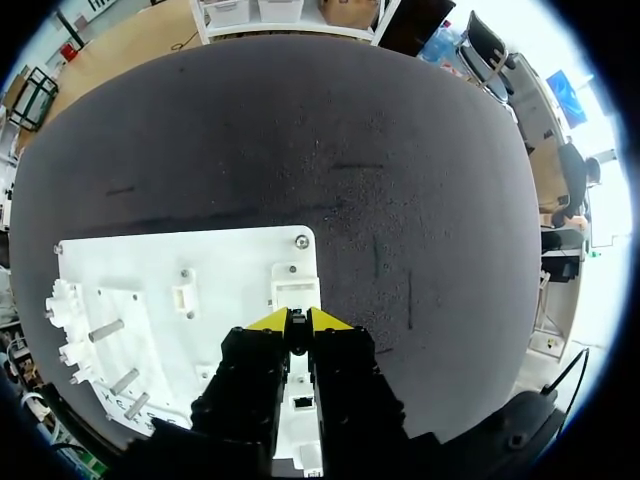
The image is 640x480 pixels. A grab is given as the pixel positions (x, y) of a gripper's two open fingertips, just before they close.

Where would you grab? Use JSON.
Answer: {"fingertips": [[168, 297], [208, 300]]}

